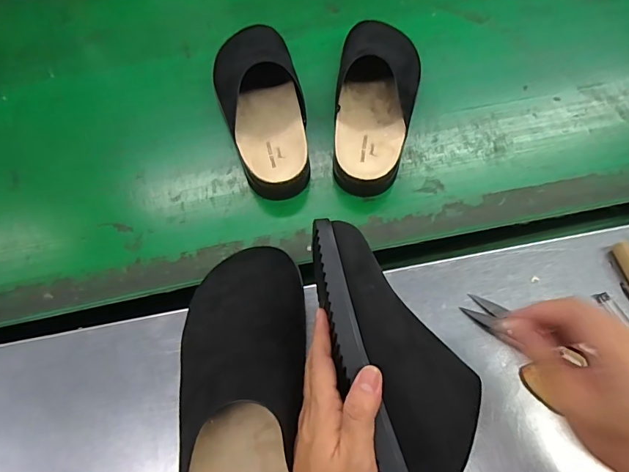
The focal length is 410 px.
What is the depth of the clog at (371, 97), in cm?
51.9
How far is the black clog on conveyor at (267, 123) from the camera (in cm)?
53.1
